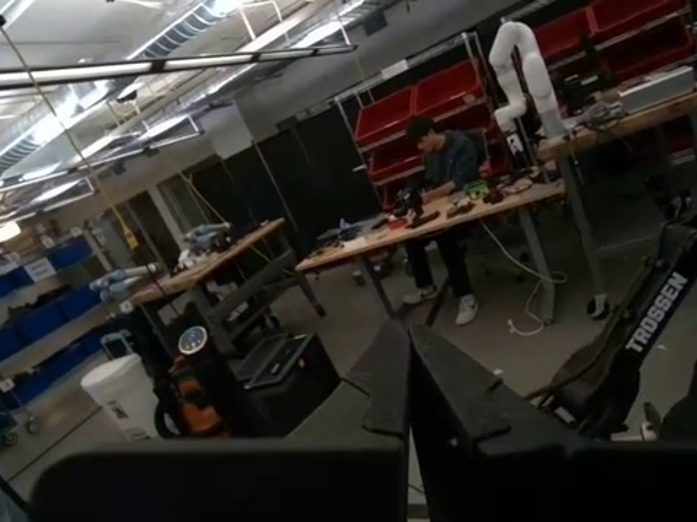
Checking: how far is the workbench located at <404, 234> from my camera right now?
around 2.759 m
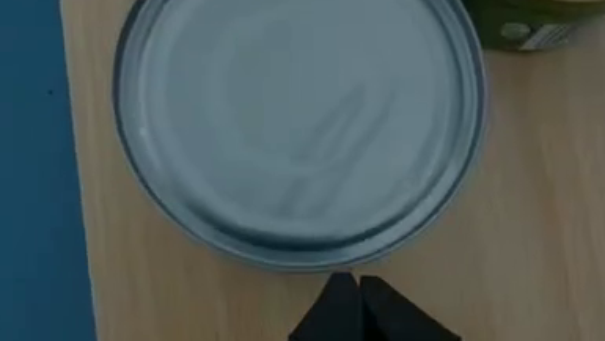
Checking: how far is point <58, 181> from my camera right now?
around 0.188 m
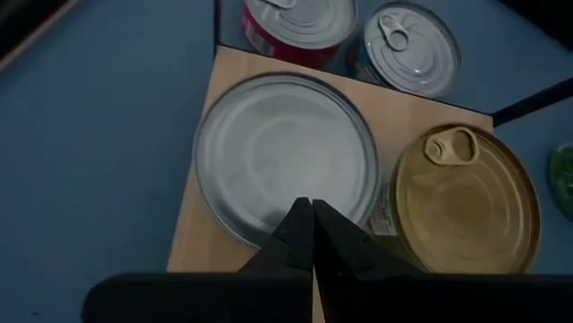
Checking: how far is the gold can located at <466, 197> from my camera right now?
around 0.151 m
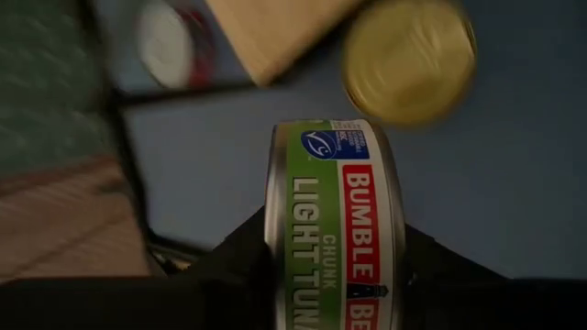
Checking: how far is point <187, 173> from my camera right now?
around 0.406 m
